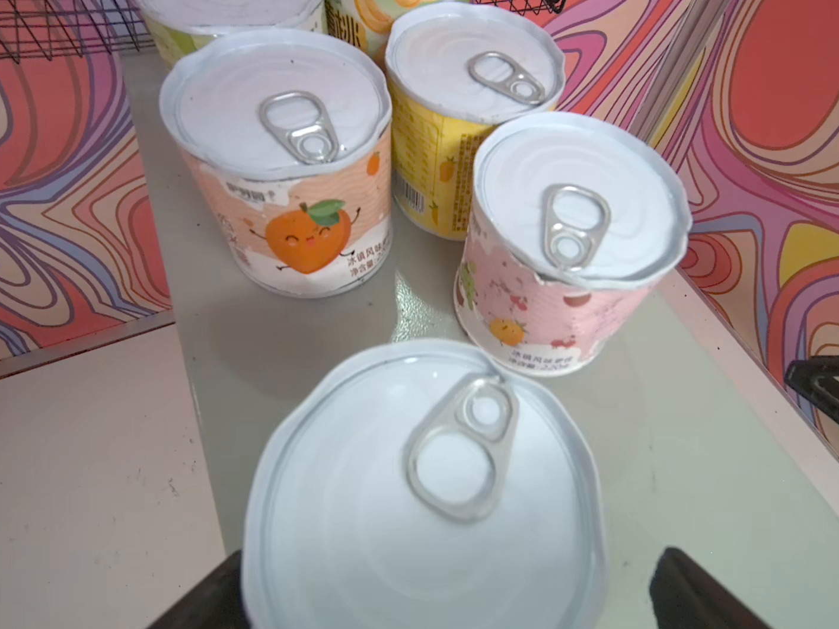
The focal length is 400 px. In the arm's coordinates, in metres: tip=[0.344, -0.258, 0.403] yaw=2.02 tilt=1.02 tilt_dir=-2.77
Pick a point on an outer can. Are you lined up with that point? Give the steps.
Outer can: pixel (580, 208)
Going straight down, the gripper lands at: (448, 579)
Gap right in the picture ≈ 0.042 m
Gap up in the picture ≈ 0.101 m
Picture right, in the arm's axes = (cos(yaw), sin(yaw)) = (cos(2.02), sin(2.02)) = (-0.434, 0.901)
Picture up, in the arm's axes = (-sin(yaw), cos(yaw)) = (-0.901, -0.434)
Move = gap right · picture right + gap up · picture up = 0.042 · (-0.434, 0.901) + 0.101 · (-0.901, -0.434) = (-0.109, -0.006) m
Goal = tip + move = (0.344, -0.258) + (-0.109, -0.006) = (0.235, -0.264) m
Distance to move = √((-0.109)² + (-0.006)²) = 0.109 m
Lined up (within 0.02 m)? 0.109 ≥ 0.02, so no
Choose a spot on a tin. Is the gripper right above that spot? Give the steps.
Tin: pixel (276, 112)
Going straight down, the gripper lands at: (448, 579)
Gap right in the picture ≈ -0.061 m
Gap up in the picture ≈ 0.131 m
Picture right, in the arm's axes = (cos(yaw), sin(yaw)) = (cos(2.02), sin(2.02)) = (-0.434, 0.901)
Picture up, in the arm's axes = (-sin(yaw), cos(yaw)) = (-0.901, -0.434)
Move = gap right · picture right + gap up · picture up = -0.061 · (-0.434, 0.901) + 0.131 · (-0.901, -0.434) = (-0.092, -0.112) m
Goal = tip + move = (0.344, -0.258) + (-0.092, -0.112) = (0.252, -0.370) m
Distance to move = √((-0.092)² + (-0.112)²) = 0.145 m
Lined up (within 0.02 m)? 0.145 ≥ 0.02, so no
